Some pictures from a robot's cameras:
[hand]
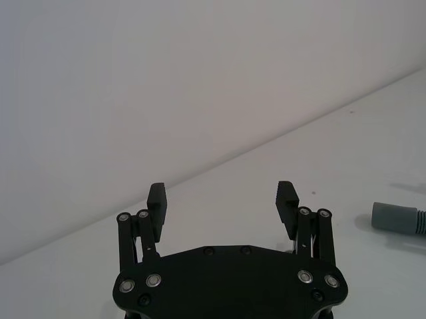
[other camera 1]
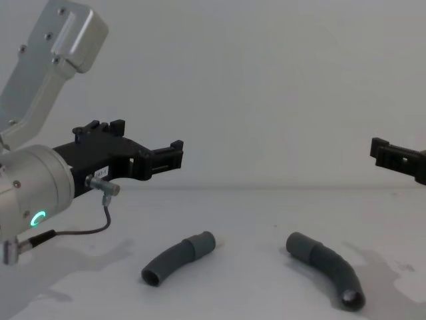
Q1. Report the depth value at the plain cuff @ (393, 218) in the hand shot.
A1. 275 mm or so.

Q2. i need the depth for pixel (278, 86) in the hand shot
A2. The camera is 459 mm from pixel (278, 86) in the hand shot.

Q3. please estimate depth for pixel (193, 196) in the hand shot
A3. The depth is 360 mm.

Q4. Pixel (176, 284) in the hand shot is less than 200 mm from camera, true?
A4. yes

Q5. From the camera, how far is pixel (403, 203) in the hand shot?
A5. Pixel (403, 203) in the hand shot sits about 311 mm away.

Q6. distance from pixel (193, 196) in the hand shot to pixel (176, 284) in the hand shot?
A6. Looks like 267 mm.

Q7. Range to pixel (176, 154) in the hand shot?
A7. Somewhere near 389 mm.

